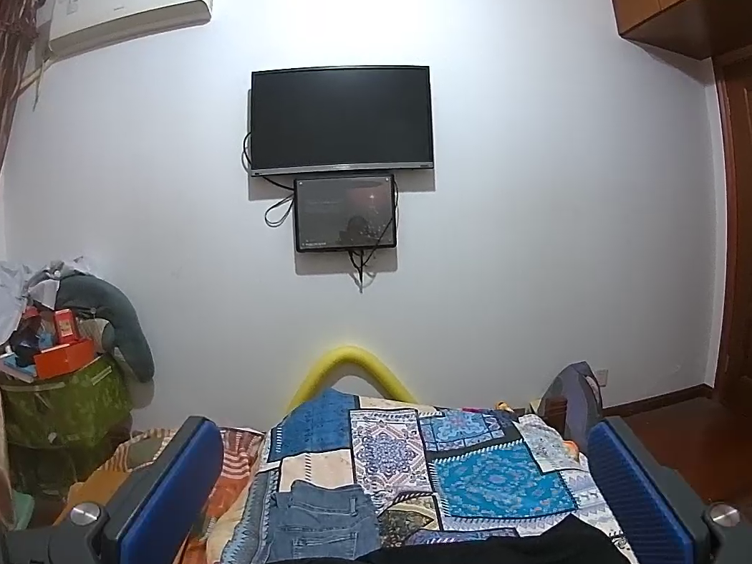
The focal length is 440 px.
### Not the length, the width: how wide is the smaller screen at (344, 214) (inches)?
About 15.1 inches.

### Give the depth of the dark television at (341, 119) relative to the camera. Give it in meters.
About 1.608 meters.

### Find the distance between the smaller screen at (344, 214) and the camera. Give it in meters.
About 1.669 meters.

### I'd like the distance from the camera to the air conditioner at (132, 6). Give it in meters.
About 1.307 meters.

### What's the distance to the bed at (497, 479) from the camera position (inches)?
About 32.9 inches.

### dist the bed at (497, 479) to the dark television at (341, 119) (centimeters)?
About 138.7 centimeters.

